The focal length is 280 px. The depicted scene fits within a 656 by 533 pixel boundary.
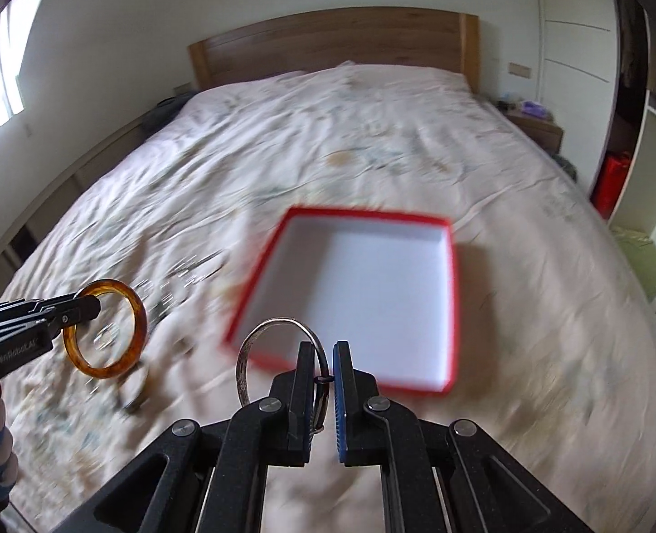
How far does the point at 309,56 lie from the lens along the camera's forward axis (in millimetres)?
1366

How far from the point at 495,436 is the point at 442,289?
170 millimetres

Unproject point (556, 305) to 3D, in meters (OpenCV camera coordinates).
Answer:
(0.268, 0.042, 0.243)

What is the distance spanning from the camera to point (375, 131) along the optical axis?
25.92 inches

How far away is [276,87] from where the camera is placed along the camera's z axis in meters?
1.149

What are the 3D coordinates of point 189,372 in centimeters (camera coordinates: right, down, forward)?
(-15.4, 11.6, 26.6)

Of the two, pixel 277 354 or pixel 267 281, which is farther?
pixel 267 281

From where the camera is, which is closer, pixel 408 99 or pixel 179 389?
pixel 179 389

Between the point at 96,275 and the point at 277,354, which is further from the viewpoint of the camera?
the point at 96,275

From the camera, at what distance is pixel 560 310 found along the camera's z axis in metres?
0.238

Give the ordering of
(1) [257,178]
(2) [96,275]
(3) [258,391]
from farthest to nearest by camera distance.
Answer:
1. (1) [257,178]
2. (2) [96,275]
3. (3) [258,391]

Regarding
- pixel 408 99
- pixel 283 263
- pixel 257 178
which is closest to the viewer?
pixel 283 263

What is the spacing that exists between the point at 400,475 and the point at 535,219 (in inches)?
17.24

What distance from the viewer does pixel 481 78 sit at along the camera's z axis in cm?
130.6

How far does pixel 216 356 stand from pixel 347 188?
32.9 centimetres

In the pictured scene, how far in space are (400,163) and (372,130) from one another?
225 mm

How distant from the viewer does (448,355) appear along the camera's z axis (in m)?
0.230

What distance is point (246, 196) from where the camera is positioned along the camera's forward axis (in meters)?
0.469

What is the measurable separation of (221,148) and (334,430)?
2.535ft

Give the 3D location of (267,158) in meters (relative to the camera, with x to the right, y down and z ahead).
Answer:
(-0.136, -0.244, 0.591)

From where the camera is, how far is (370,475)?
0.177m

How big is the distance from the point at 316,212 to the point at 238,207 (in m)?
0.167

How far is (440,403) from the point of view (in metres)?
0.214
